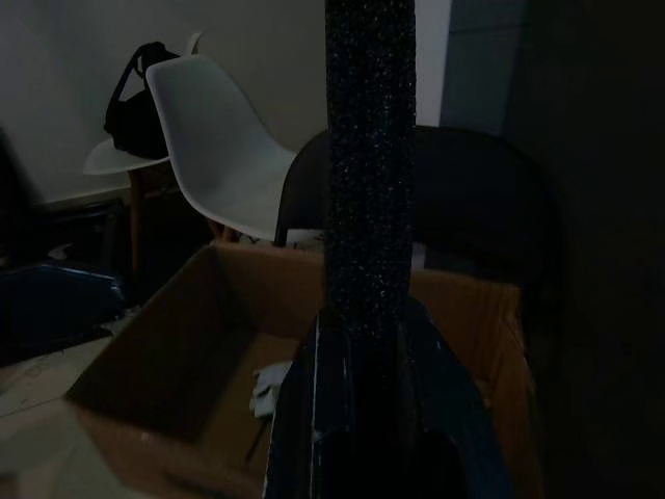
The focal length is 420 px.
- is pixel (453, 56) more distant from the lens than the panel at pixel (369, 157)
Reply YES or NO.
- YES
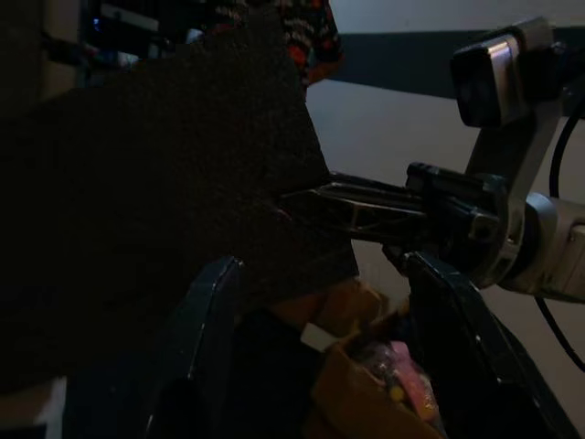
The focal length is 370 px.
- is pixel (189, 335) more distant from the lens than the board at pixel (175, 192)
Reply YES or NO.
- NO
